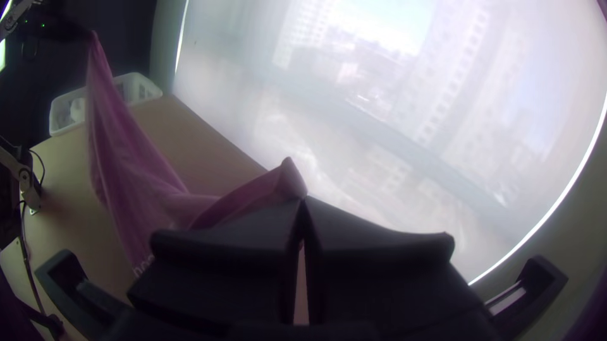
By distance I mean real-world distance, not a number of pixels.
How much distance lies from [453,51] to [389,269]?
61.9 centimetres

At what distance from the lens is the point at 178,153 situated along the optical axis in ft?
1.831

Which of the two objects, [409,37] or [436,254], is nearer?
[436,254]

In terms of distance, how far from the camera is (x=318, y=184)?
0.836 m

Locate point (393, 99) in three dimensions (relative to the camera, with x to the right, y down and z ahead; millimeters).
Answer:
(260, -132, 586)

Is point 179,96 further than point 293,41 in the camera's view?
Yes

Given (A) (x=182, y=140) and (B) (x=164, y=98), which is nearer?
(A) (x=182, y=140)

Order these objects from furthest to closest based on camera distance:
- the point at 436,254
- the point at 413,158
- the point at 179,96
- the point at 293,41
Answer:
the point at 179,96
the point at 293,41
the point at 413,158
the point at 436,254

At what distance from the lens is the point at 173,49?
42.87 inches

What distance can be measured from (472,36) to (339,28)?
400 millimetres

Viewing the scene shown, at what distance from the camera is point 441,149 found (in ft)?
1.799

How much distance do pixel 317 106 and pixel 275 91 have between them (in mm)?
181

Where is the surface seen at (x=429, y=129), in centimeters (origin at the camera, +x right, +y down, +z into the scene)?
(36.2, -4.5, 55.3)

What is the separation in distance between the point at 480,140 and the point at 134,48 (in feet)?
6.823

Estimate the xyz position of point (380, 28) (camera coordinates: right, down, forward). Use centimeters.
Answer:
(21.8, -33.3, 53.2)

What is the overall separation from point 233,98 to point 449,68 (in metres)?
0.851

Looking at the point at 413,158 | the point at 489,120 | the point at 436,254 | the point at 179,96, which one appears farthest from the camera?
the point at 179,96

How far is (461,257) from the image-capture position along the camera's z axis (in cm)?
57.7

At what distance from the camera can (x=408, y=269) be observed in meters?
0.038

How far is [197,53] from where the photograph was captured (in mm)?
975

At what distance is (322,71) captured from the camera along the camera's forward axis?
67.7 centimetres

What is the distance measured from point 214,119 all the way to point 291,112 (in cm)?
48.9

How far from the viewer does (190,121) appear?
0.697 meters
